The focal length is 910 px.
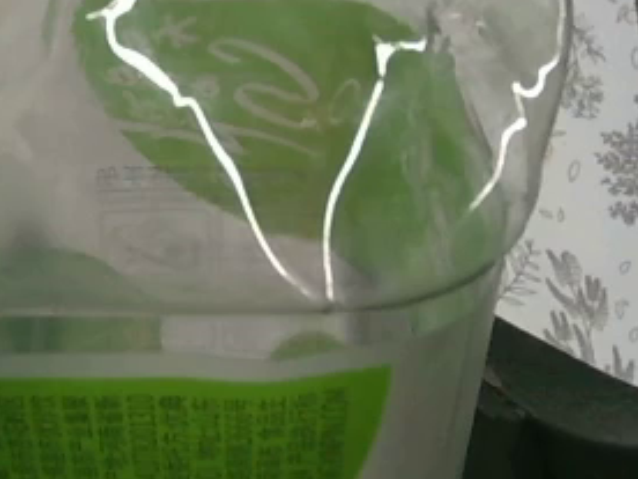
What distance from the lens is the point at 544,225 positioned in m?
0.36

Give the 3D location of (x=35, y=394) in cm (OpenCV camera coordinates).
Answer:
(-2.0, 1.1, 6.3)

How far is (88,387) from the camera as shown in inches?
2.47

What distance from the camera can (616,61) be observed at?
36.4 centimetres

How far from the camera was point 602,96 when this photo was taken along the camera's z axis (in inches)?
14.31

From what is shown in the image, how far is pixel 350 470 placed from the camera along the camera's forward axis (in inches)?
2.83

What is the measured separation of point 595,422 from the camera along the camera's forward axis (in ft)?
0.24

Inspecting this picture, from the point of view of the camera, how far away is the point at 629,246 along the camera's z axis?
0.36 metres

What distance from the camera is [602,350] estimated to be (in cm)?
36.3
